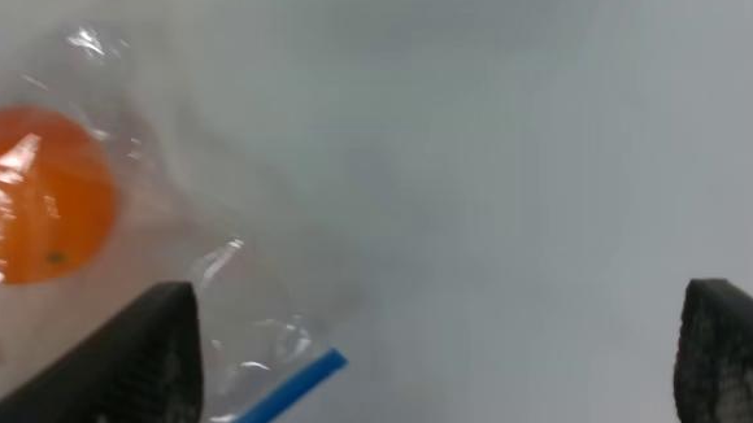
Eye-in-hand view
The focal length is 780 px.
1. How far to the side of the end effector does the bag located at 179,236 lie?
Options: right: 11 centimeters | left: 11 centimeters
left: 11 centimeters
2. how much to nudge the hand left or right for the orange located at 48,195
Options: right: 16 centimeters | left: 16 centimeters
left: 16 centimeters
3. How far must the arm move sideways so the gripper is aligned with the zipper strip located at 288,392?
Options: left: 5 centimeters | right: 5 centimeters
left: 5 centimeters
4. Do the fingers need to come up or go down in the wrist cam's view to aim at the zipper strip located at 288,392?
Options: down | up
down
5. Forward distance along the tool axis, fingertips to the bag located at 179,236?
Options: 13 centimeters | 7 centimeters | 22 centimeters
22 centimeters
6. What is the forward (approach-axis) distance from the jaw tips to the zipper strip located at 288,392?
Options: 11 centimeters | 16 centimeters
16 centimeters
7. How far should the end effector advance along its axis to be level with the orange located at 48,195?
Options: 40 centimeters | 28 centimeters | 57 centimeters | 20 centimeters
20 centimeters
